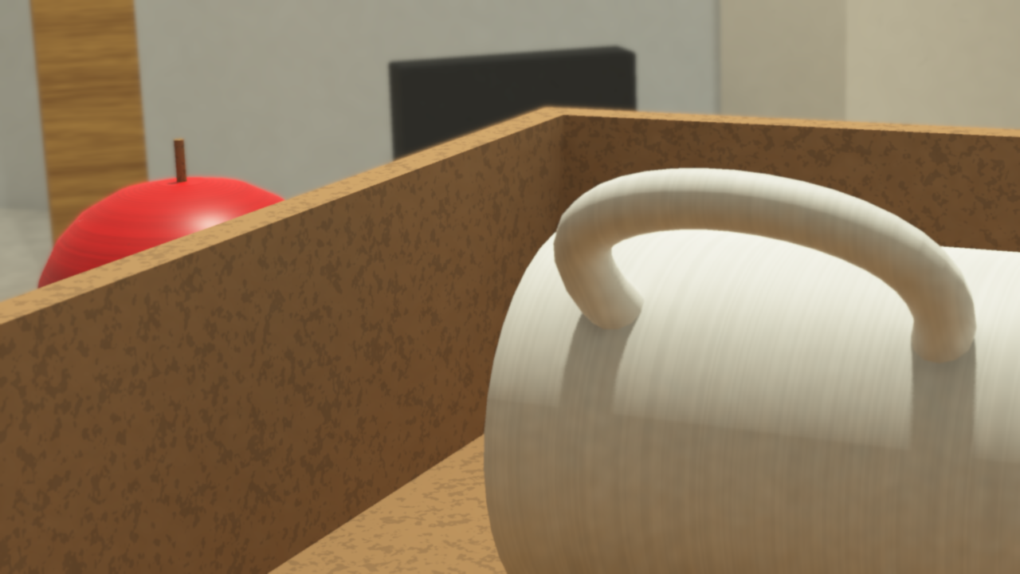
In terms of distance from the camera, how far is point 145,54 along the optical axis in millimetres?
4232

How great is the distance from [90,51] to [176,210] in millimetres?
3157

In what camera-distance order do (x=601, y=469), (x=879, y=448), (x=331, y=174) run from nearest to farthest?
(x=879, y=448)
(x=601, y=469)
(x=331, y=174)

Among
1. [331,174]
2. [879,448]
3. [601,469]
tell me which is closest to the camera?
[879,448]

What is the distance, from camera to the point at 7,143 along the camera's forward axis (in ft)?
14.546

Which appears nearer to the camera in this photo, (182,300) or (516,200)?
(182,300)

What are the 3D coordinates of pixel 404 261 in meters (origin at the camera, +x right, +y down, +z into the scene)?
(-0.024, -0.006, 0.444)

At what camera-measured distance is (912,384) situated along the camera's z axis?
0.316 metres

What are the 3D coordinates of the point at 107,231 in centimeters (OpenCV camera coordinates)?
(-9.3, -1.3, 45.0)

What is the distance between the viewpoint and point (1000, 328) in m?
0.316

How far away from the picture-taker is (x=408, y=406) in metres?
0.451

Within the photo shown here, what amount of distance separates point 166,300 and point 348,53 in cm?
371.4

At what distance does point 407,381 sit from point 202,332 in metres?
0.083

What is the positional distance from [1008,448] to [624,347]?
6.8cm

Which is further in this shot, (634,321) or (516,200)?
(516,200)

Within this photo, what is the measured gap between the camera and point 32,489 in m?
0.336

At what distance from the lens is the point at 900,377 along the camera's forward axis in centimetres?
31.7

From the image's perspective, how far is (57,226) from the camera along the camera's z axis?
3565mm

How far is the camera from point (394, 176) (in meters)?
0.438

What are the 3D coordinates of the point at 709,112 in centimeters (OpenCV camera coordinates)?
(38.4, -33.6, 376.2)

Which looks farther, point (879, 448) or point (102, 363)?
point (102, 363)

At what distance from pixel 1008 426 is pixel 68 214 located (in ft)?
11.083

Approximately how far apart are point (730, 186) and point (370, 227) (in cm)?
14.1
